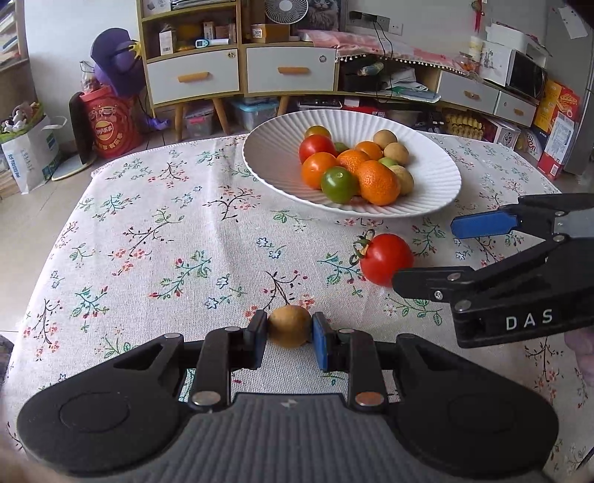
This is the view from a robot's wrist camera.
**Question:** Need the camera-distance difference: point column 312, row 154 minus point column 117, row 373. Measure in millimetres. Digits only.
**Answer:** 155

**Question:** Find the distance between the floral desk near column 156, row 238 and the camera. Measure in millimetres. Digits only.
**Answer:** 212

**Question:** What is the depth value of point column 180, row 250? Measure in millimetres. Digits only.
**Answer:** 204

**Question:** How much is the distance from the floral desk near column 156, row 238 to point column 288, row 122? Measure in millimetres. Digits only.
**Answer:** 188

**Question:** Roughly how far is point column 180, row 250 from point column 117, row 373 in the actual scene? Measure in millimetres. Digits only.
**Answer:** 152

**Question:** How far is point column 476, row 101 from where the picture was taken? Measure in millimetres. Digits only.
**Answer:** 1042

